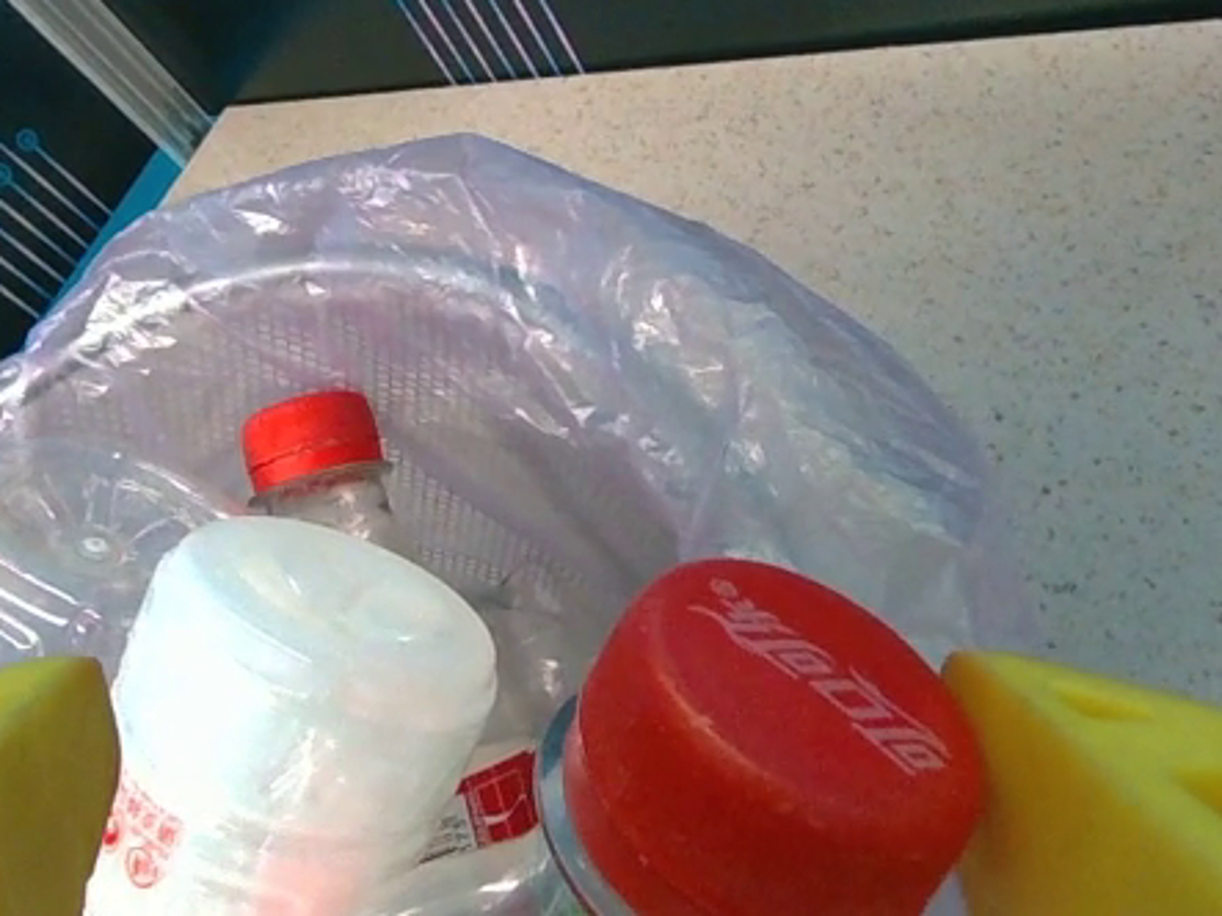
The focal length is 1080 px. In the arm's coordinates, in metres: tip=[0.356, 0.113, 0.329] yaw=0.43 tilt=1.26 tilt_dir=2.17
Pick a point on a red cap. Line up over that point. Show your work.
Red cap: at (770, 773)
Going straight down, the gripper lands at: (557, 739)
Offset right in the image ≈ 0.020 m
Offset up in the image ≈ -0.008 m
Image right, in the arm's axes = (cos(yaw), sin(yaw)) = (cos(0.43), sin(0.43)) = (0.909, 0.417)
Image up, in the arm's axes = (-sin(yaw), cos(yaw)) = (-0.417, 0.909)
Move = offset right × image right + offset up × image up = 0.020 × (0.909, 0.417) + (-0.008) × (-0.417, 0.909) = (0.022, 0.001) m
New position = tip + move = (0.356, 0.113) + (0.022, 0.001) = (0.378, 0.114) m
Length of the move = √(0.022² + 0.001²) = 0.022 m
Lined up to begin with (within 0.02 m)? 0.022 ≥ 0.02, so no
